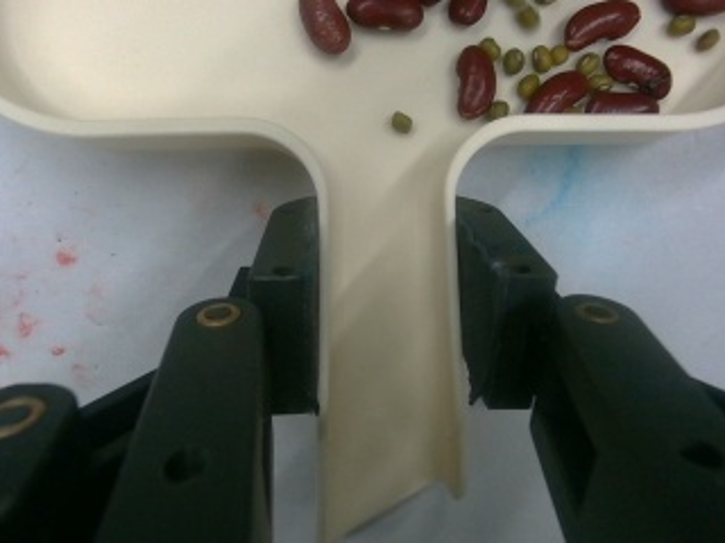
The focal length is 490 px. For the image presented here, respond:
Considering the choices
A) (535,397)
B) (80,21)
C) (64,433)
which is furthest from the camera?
(80,21)

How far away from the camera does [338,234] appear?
0.337 ft

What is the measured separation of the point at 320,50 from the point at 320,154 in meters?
0.024

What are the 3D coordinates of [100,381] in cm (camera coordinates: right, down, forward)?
(-5.9, 2.5, 11.0)

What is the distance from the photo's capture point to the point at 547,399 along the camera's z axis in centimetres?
7.4

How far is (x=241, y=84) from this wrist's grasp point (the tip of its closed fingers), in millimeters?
48

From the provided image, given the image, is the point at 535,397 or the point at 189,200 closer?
the point at 535,397

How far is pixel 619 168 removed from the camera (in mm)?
112

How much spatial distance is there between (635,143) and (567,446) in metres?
0.076

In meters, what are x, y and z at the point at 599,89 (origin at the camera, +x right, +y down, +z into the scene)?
(0.050, -0.039, 0.105)

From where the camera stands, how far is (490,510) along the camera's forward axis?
11.0 centimetres

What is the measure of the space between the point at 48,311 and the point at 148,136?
48mm

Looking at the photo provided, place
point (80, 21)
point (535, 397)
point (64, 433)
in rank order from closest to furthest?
point (64, 433)
point (535, 397)
point (80, 21)

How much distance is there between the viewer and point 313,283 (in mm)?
81

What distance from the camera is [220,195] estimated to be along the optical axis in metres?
0.111

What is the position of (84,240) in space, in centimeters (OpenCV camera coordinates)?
(-6.3, -0.7, 11.0)

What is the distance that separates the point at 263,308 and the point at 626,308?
55 millimetres

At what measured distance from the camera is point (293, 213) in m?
0.095

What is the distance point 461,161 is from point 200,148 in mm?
56

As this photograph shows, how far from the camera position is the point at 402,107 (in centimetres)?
10.8

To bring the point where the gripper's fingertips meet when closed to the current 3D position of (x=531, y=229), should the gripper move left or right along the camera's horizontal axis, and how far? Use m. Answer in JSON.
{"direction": "right", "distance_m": 0.035}

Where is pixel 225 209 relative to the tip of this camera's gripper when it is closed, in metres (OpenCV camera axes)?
(-0.034, -0.010, 0.004)

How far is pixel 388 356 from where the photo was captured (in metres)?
0.100

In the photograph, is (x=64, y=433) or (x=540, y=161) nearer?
(x=64, y=433)

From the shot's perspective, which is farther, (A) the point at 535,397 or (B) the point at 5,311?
(B) the point at 5,311

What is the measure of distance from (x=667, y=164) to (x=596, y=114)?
0.076 feet

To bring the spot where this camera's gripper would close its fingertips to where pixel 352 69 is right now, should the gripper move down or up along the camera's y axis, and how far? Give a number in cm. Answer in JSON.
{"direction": "up", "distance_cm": 4.0}
